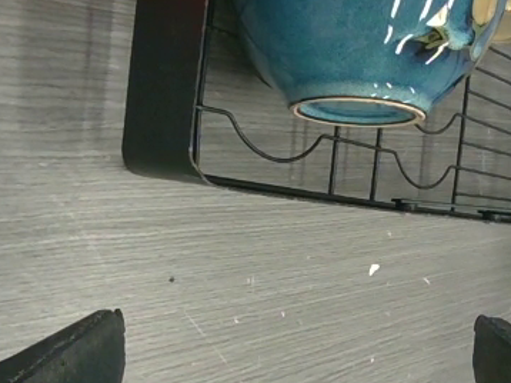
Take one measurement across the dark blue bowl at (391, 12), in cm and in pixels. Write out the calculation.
Physical size ≈ 10.4 cm
Opposite edges: (239, 12), (501, 12)
Size in the image = 501 − 239 = 262 px
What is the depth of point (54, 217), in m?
0.26
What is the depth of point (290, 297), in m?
0.36
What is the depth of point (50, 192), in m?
0.26
